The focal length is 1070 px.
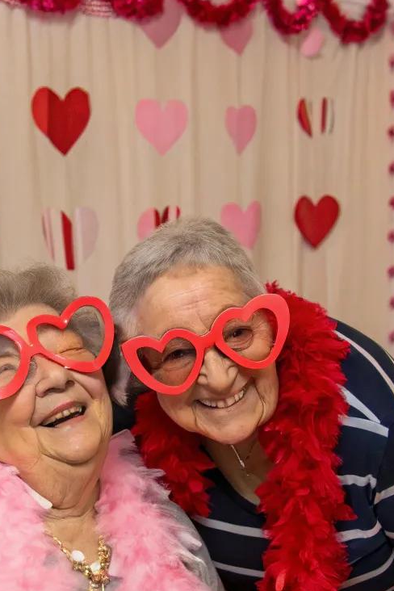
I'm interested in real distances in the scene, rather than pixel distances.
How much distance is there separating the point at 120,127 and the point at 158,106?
0.14m

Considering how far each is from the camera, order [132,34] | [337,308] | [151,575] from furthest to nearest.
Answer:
[337,308] > [132,34] > [151,575]

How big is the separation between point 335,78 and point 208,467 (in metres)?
1.97

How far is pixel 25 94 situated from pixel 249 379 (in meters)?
1.33

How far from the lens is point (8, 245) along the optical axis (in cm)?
269

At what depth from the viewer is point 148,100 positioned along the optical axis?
2956 mm

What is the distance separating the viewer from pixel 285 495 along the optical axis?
5.44ft

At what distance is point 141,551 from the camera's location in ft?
5.06

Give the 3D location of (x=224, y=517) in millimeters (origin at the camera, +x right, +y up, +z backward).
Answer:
(47, -368, -1757)

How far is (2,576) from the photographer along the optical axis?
4.56ft

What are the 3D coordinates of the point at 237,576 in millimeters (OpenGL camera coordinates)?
(70, -473, -1785)

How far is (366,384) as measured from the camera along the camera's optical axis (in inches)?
66.4

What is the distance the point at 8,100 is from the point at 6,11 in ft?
0.68

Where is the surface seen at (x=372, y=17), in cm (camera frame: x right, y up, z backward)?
(54, 85, -347)

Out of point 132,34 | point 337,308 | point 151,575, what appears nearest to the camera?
point 151,575

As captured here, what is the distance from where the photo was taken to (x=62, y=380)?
60.6 inches

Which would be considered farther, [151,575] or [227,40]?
[227,40]

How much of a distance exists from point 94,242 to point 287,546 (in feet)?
4.52

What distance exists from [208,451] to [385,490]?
32cm

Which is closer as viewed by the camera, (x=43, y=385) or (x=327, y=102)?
(x=43, y=385)

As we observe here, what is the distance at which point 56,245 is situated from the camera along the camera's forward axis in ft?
9.14

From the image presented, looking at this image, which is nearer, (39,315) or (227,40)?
(39,315)

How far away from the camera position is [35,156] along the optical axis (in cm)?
273
